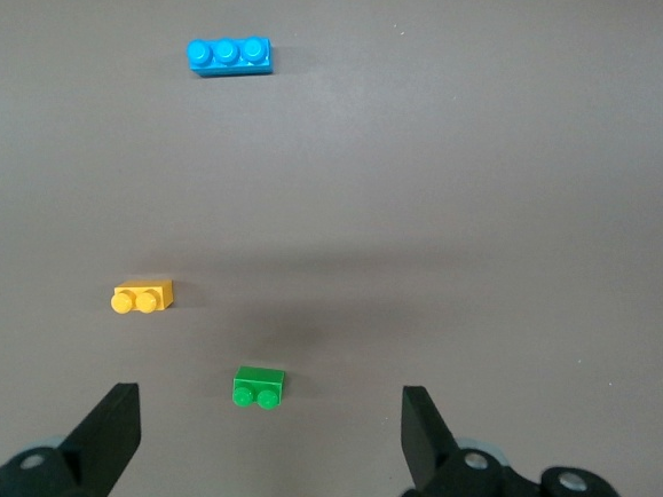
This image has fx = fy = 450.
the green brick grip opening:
5 centimeters
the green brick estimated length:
7 centimeters
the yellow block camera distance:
55 centimeters
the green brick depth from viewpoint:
57 centimeters
